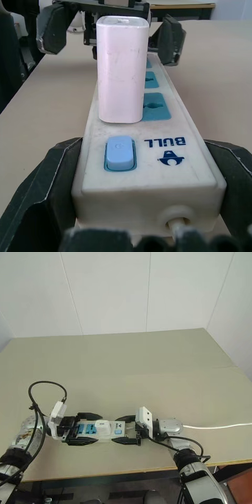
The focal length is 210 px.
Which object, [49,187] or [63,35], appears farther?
[63,35]

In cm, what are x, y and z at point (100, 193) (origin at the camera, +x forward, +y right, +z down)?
(7.1, -0.9, 2.3)

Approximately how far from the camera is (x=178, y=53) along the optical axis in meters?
0.125

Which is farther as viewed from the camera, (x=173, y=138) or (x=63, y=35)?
(x=63, y=35)

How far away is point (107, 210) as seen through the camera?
2.92 inches

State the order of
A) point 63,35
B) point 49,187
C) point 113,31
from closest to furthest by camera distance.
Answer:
1. point 49,187
2. point 113,31
3. point 63,35

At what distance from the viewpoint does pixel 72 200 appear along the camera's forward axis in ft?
0.240

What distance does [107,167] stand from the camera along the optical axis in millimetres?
79

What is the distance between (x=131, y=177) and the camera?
0.246 ft

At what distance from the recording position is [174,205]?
0.242 feet

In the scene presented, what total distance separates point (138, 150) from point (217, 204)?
3.5 cm

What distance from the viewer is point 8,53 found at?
0.761 meters

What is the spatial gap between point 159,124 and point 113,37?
45 mm

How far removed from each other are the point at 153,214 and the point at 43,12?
129mm

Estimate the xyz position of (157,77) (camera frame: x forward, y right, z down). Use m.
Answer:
(0.157, 0.024, -0.037)

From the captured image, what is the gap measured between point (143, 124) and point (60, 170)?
0.048 metres

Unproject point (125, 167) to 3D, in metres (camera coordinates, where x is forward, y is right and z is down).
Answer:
(0.077, 0.000, 0.016)

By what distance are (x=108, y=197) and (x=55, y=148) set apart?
1.07 inches

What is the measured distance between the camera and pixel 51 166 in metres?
0.069

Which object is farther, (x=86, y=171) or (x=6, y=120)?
(x=6, y=120)

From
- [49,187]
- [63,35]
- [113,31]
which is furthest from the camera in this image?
[63,35]

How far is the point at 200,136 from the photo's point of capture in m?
0.094

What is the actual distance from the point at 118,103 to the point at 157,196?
45mm
